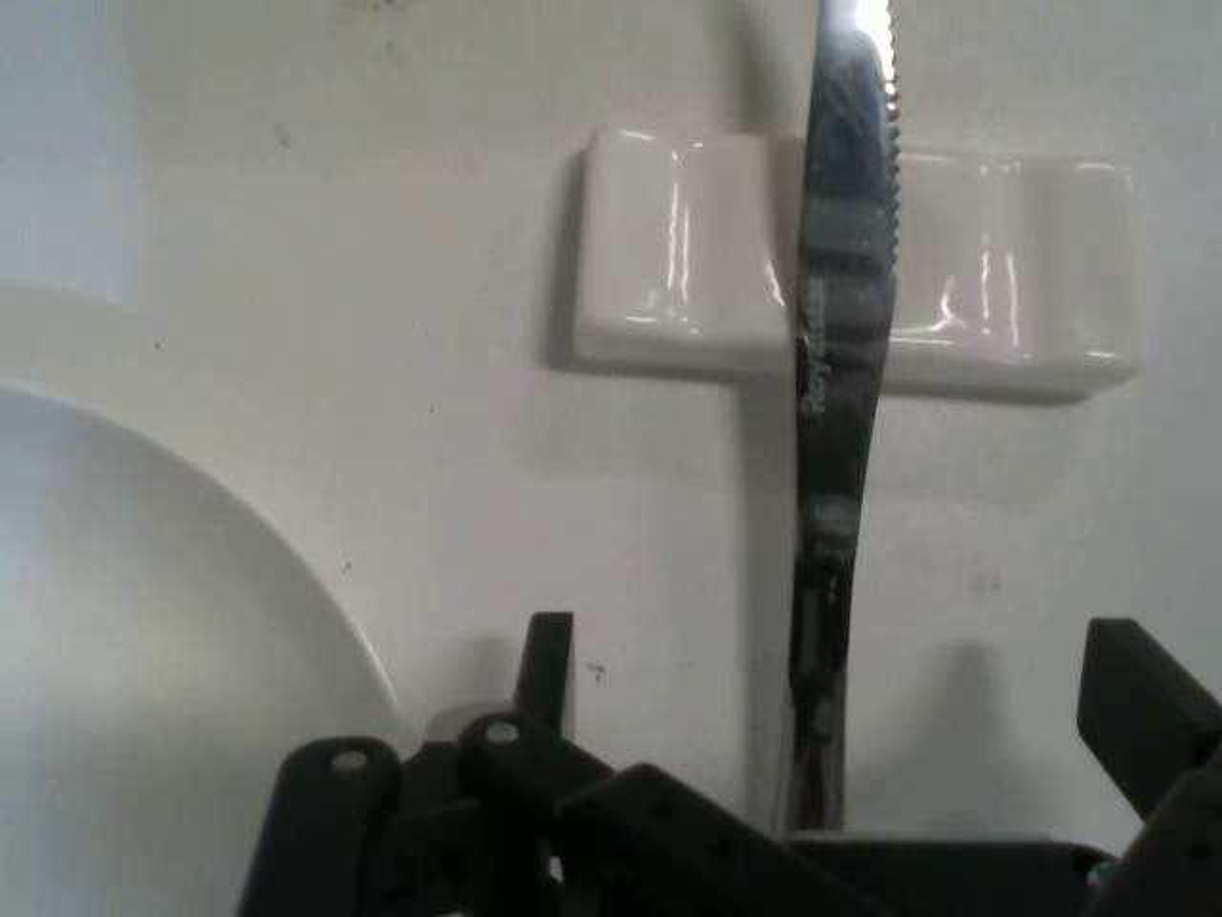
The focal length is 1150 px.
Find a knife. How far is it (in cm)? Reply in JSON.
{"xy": [841, 383], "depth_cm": 20.4}
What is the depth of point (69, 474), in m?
0.194
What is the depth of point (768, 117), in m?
0.227
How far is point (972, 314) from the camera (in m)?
0.207
